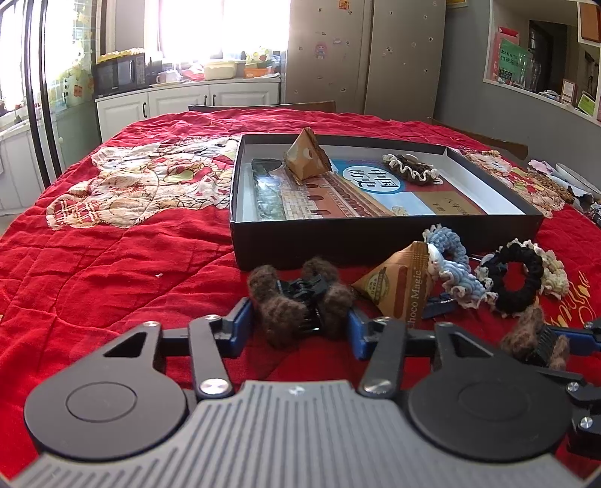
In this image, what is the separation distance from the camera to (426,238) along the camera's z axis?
18.3 centimetres

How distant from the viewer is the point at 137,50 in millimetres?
1391

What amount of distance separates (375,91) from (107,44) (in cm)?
211.5

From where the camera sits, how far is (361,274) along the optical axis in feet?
0.65

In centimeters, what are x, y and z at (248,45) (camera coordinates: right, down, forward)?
(-38.4, -148.9, 176.8)

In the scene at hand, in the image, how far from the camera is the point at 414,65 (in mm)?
1280

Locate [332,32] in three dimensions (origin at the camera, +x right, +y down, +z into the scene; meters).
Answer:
(0.181, -1.076, 1.161)

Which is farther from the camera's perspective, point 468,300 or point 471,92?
point 471,92

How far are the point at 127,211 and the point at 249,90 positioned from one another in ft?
5.46

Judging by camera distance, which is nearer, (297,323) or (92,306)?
(297,323)

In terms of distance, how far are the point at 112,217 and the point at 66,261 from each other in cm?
7.3

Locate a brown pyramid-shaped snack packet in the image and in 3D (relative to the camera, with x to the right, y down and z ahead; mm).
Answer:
(306, 158), at (9, -86, 290)

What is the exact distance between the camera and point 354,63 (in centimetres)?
126.9

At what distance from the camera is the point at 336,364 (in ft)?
0.45

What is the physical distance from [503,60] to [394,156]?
1261mm

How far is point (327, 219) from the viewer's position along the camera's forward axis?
178 millimetres

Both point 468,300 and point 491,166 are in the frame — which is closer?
point 468,300

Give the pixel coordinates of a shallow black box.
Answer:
(376,240)

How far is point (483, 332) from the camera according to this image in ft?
0.49

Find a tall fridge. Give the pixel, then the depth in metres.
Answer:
(364,53), 1.238 metres
